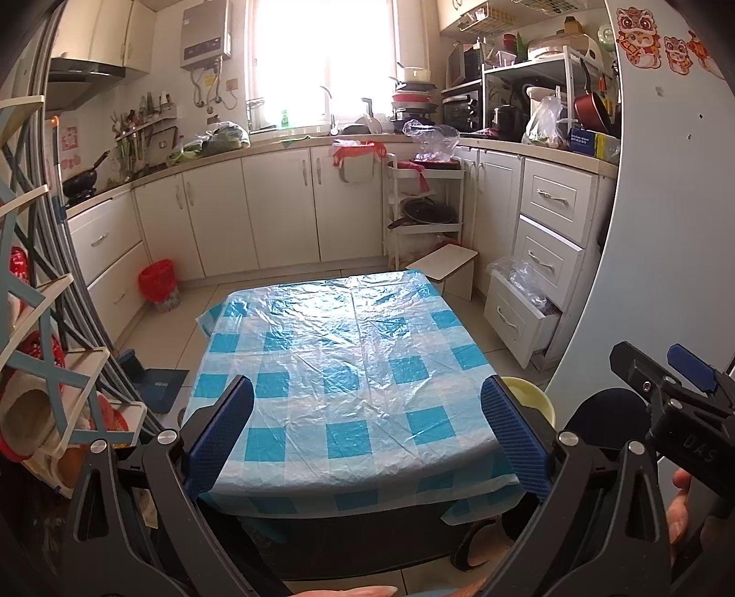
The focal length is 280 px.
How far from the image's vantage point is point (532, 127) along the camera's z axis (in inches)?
28.05

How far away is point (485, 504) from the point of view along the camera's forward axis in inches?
13.31

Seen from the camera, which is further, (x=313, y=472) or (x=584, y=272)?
(x=584, y=272)

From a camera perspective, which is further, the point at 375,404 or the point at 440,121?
the point at 440,121

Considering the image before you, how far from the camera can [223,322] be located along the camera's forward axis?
1.834 ft

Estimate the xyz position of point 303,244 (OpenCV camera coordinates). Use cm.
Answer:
(-35.1, -31.1, 156.1)

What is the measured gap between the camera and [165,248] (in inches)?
54.73

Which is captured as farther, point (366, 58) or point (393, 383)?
point (366, 58)

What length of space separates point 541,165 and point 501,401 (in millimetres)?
947

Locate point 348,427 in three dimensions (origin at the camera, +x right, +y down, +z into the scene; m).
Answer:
(-0.023, 0.173, 0.354)

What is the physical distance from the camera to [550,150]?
0.65 metres

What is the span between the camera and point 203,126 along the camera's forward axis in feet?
4.87

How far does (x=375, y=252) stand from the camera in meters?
1.64

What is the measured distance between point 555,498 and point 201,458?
0.10 metres

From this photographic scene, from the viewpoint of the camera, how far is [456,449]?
308mm

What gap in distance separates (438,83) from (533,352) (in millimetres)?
1826

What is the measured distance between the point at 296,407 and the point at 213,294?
1.40 meters

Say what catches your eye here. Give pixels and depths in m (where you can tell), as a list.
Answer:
- white cabinets (276, 207): 1.423 m
- window (322, 60)
- red-lined bin (159, 285): 1.277 m
